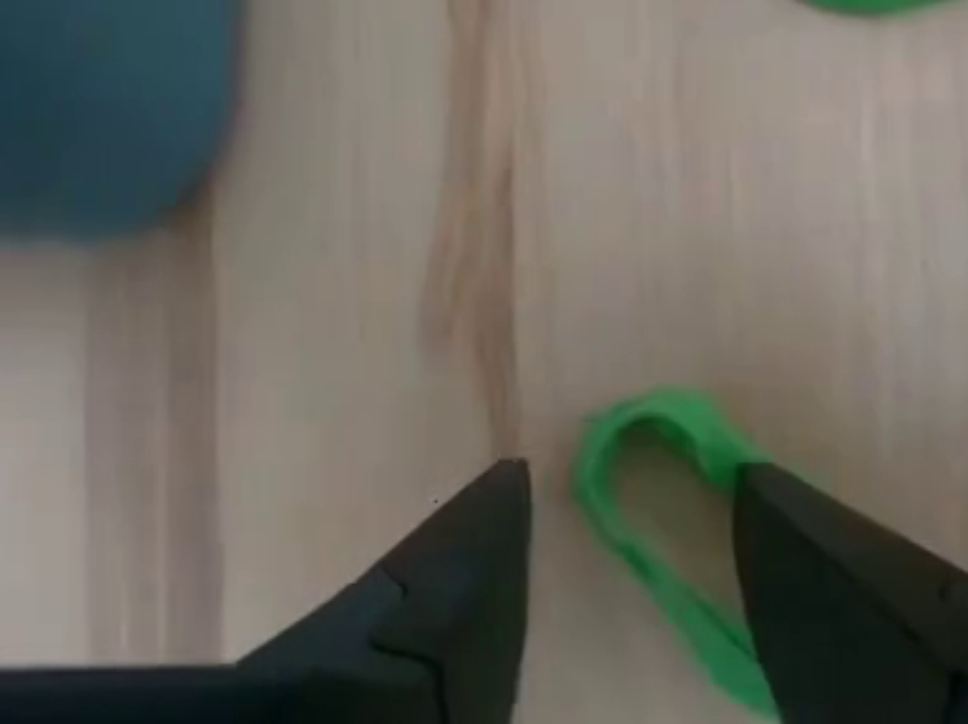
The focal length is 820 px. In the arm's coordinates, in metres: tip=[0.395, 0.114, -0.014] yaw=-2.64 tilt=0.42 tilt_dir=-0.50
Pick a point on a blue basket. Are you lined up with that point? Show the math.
Blue basket: at (18, 101)
Where the gripper would land: (638, 495)
Error right in the image ≈ -0.055 m
Error up in the image ≈ 0.044 m
Image right, in the arm's axes = (cos(yaw), sin(yaw)) = (cos(-2.64), sin(-2.64)) = (-0.877, -0.481)
Image up, in the arm's axes = (-sin(yaw), cos(yaw)) = (0.481, -0.877)
Move = error right × image right + error up × image up = -0.055 × (-0.877, -0.481) + 0.044 × (0.481, -0.877) = (0.069, -0.012) m
New position = tip + move = (0.395, 0.114) + (0.069, -0.012) = (0.464, 0.102) m
Length of the move = √(0.069² + (-0.012)²) = 0.070 m
Lined up (within 0.02 m)? 0.070 ≥ 0.02, so no
